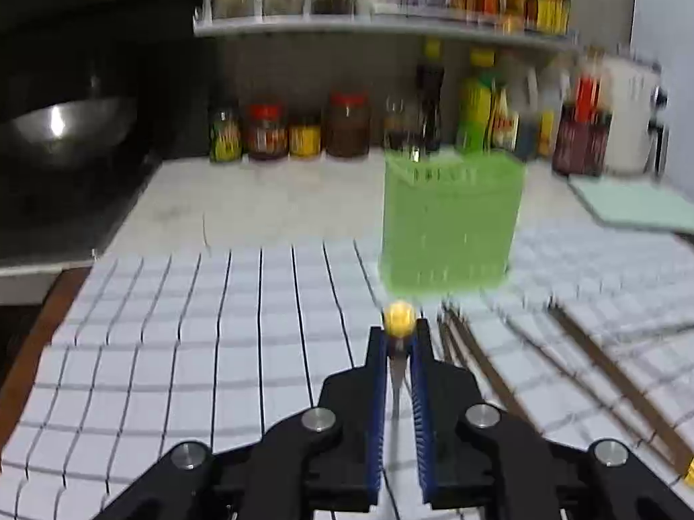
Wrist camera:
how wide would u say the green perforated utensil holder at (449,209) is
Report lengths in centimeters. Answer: 13.9 cm
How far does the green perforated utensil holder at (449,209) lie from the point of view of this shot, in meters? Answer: 0.393 m
